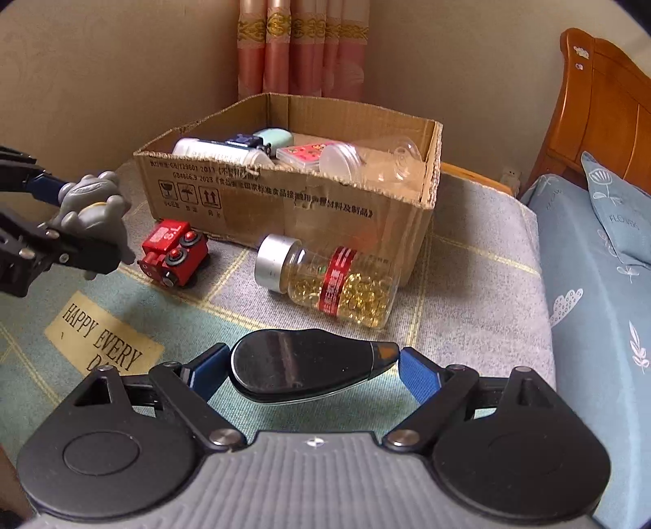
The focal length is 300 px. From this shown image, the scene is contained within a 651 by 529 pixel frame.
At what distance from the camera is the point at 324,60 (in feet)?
2.089

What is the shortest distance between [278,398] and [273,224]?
13.9 cm

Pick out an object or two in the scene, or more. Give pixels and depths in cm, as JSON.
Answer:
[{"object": "capsule bottle", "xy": [329, 280], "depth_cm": 18.5}, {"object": "dog", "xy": [94, 203], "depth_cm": 13.4}, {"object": "box", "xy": [285, 200], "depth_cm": 20.5}, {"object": "red toy train", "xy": [175, 256], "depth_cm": 20.4}, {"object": "blanket", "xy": [468, 285], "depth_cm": 24.3}]

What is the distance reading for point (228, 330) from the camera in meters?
0.201

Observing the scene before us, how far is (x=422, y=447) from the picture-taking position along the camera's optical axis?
54 mm

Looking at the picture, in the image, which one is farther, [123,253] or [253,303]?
[253,303]

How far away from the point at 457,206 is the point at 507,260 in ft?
0.306

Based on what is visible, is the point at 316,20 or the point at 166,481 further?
the point at 316,20

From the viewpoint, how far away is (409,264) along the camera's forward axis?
0.206 m

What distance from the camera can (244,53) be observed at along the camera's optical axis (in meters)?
0.470

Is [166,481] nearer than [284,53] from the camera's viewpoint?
Yes

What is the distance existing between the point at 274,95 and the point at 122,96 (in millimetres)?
245

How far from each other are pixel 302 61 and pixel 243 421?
677 millimetres

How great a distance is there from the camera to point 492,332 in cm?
21.0

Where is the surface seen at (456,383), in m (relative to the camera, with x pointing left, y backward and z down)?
(-0.042, -0.079, 0.031)

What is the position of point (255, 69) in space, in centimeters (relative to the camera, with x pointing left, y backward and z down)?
(12.1, -50.0, -42.7)

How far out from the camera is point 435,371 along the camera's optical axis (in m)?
0.102

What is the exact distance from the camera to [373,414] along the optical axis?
16.6cm
